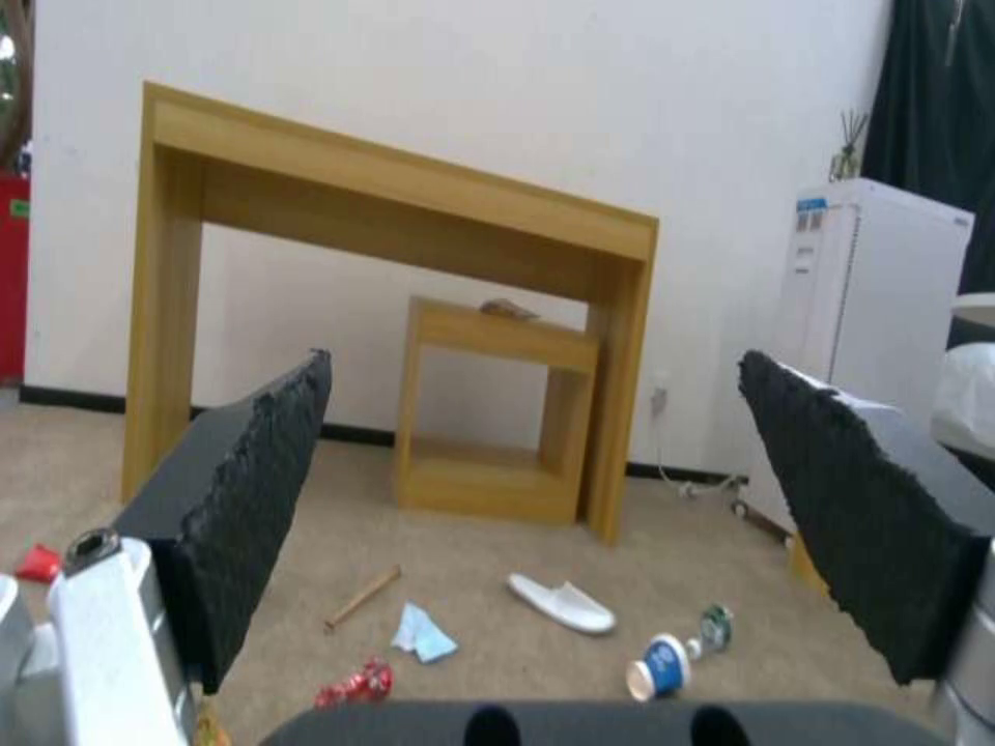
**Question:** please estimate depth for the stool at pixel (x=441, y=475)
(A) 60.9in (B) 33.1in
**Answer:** A

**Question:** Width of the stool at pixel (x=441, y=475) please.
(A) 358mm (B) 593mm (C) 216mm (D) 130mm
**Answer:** B

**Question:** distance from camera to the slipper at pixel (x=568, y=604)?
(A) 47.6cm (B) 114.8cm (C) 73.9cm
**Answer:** B

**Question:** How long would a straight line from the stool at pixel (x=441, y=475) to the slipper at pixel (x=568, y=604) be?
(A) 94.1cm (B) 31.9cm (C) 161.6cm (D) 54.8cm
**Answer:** D

